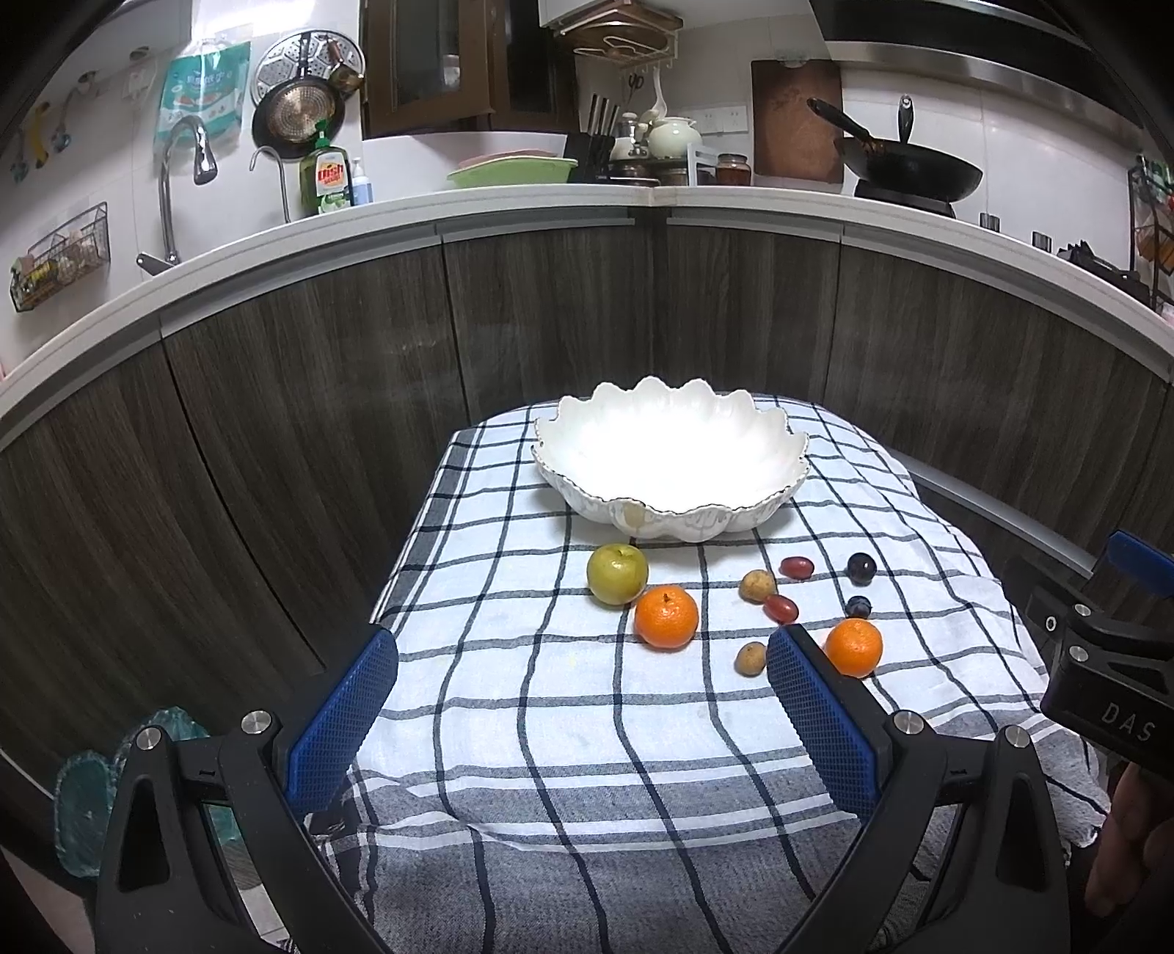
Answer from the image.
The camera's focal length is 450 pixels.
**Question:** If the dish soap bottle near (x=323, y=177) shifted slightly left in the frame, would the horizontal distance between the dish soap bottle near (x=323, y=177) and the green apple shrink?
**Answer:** No

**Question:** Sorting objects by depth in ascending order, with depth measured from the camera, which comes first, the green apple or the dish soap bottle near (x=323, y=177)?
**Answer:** The green apple

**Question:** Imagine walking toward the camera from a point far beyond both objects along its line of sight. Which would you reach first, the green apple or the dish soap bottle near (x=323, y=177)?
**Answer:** The dish soap bottle

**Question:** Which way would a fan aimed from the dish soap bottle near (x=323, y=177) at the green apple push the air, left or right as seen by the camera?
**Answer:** Right

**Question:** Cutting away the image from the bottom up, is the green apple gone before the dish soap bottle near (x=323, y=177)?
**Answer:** Yes

